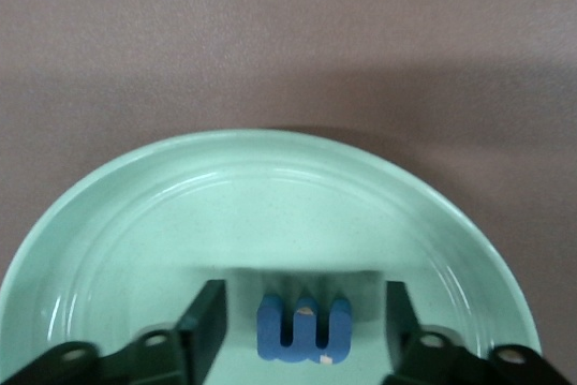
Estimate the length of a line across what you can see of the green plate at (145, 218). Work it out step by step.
True size ≈ 16.8 cm
Edge pixels: (8, 272), (507, 268)
Size in the image = √((507 - 8)² + (272 - 268)²) = 499 px
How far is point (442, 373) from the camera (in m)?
0.099
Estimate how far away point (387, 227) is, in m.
0.155
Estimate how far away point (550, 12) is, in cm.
14.4
